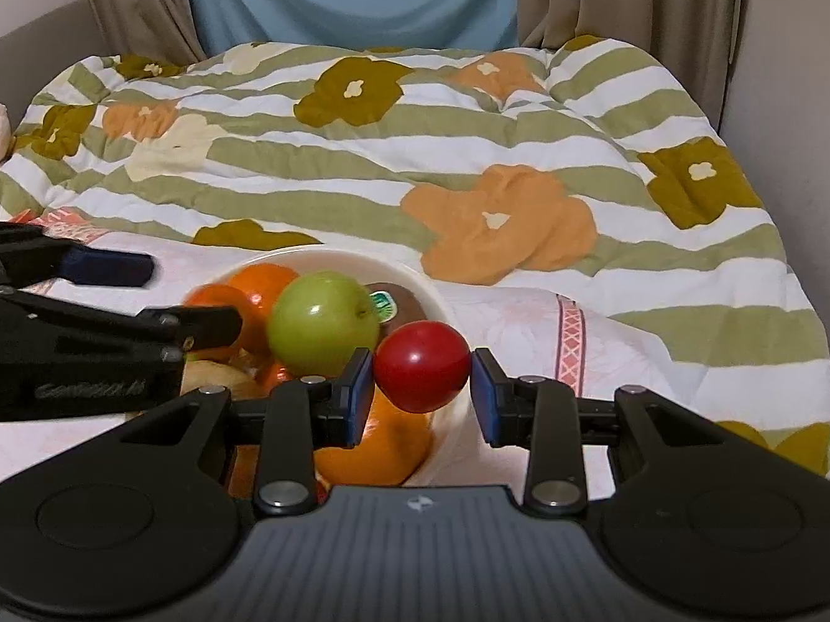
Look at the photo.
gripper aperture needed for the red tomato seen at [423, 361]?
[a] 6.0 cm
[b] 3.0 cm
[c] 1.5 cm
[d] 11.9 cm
[b]
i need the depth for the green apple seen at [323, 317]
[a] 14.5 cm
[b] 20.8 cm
[b]
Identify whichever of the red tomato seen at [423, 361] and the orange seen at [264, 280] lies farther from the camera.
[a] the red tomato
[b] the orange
[b]
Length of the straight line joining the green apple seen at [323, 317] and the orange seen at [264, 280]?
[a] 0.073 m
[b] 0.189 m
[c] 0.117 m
[a]
